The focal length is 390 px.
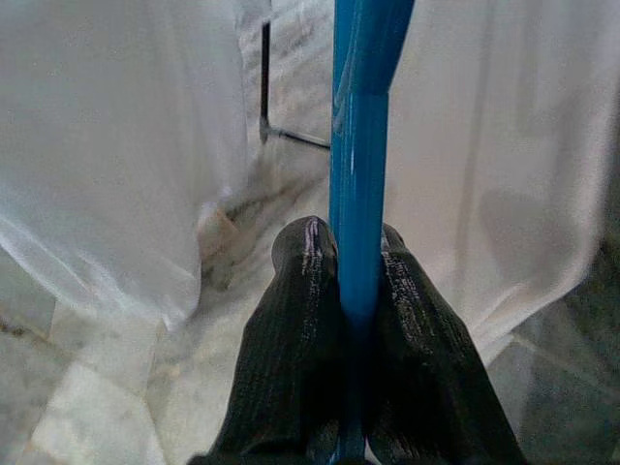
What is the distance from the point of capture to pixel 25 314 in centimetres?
84.4

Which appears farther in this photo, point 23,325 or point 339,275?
point 23,325

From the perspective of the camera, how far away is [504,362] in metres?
0.732

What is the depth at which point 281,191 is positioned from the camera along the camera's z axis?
922 millimetres

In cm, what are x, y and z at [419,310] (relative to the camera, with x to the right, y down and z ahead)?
(1.7, 1.3, 6.2)

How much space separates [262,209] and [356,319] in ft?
2.793

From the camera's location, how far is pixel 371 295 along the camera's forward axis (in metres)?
0.065

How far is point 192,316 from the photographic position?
2.661 ft

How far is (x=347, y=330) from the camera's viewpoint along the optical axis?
0.214ft

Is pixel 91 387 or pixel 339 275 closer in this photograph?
pixel 339 275

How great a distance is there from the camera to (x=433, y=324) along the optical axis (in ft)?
0.199

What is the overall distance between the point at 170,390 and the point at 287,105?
2.387 feet

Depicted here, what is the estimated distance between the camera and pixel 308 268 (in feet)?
0.225

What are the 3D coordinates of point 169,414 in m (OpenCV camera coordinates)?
(-0.263, 0.343, 0.734)

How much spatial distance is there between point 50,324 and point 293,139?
2.215ft

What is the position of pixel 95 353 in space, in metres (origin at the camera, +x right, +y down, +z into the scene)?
(-0.433, 0.248, 0.795)

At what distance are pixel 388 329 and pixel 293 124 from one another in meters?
0.988

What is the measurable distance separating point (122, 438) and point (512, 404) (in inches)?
28.01

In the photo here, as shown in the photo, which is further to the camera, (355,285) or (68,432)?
(68,432)

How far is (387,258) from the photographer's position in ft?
0.234

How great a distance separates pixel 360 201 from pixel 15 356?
998mm
